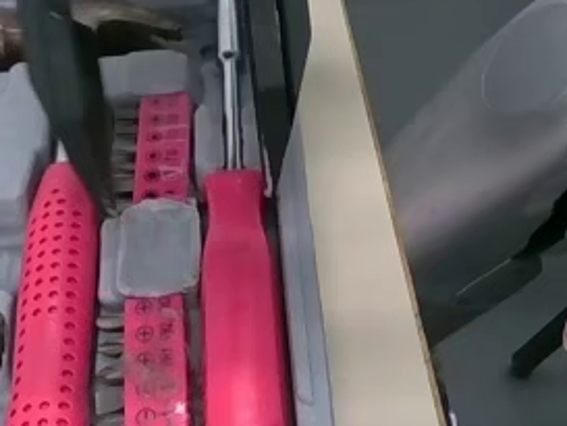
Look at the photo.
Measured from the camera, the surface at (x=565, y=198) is 38.3 centimetres away.
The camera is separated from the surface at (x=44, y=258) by 22.0 centimetres.
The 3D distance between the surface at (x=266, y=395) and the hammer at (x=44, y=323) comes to 6.1 centimetres.
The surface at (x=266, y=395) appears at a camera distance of 19.6 centimetres.
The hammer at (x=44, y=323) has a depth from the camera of 20.8 centimetres.
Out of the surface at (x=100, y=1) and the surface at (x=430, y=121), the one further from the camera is the surface at (x=430, y=121).
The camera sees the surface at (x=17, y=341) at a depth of 20.9 centimetres.
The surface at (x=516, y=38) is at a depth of 38.8 centimetres.
